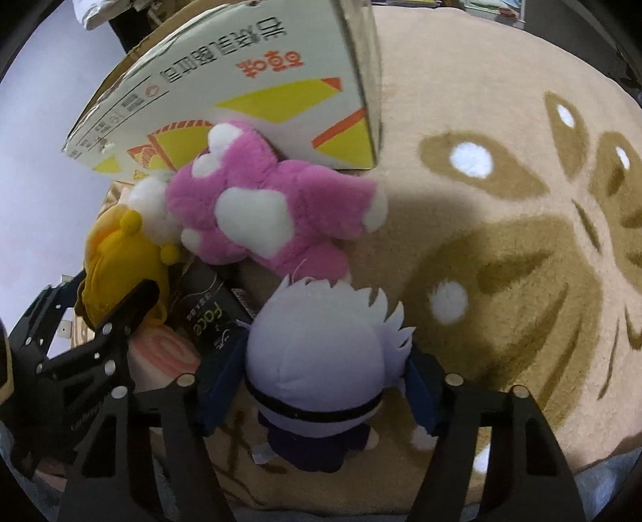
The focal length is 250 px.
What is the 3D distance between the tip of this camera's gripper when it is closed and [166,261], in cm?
10.5

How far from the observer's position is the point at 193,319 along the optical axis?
120mm

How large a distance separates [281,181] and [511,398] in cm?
11.8

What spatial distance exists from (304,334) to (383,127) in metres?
0.121

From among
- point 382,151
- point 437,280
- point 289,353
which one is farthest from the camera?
point 382,151

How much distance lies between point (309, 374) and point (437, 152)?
123 mm

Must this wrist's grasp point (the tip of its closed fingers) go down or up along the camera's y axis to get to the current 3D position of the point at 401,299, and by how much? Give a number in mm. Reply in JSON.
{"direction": "up", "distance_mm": 22}

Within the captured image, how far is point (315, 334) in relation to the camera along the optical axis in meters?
0.079

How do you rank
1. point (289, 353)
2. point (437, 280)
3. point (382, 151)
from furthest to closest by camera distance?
point (382, 151), point (437, 280), point (289, 353)

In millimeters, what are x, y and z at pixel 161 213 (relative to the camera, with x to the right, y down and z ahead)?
(-91, -31, 118)

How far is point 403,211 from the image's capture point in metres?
0.113

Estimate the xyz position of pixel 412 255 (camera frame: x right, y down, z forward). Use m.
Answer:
(0.042, -0.005, 0.108)

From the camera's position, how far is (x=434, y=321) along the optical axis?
0.099m

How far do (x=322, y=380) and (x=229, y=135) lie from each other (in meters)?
0.101

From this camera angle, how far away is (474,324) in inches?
3.65

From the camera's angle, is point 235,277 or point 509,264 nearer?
point 509,264

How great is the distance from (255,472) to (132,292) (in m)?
0.129

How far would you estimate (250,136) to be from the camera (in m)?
0.091

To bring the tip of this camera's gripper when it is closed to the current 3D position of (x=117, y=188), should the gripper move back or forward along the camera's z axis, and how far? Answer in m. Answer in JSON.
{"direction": "forward", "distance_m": 0.117}

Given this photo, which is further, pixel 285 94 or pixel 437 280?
pixel 437 280

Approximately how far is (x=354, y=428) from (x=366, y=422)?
13mm

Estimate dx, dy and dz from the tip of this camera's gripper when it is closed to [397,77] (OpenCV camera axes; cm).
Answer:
(5.4, -17.0, 0.2)

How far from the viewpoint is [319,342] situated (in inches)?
3.06

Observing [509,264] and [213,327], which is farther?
[213,327]

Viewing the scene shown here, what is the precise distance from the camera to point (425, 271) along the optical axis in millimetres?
105

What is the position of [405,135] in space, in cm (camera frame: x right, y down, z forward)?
(4.8, -7.5, 12.1)

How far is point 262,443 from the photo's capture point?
110mm
